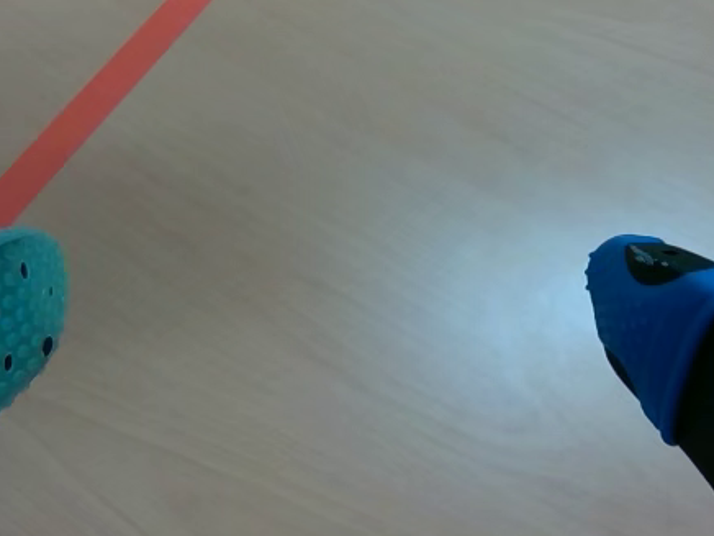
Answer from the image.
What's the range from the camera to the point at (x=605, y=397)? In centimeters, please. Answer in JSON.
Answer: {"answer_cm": 28.1}
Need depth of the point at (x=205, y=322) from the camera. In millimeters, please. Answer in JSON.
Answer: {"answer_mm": 284}
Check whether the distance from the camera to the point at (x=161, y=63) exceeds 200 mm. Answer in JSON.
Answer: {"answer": true}
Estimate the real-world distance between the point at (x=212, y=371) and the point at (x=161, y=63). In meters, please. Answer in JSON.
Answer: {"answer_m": 0.162}
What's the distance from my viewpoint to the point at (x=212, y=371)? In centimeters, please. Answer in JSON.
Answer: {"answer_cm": 27.7}
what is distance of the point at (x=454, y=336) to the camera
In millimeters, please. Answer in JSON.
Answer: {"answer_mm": 287}
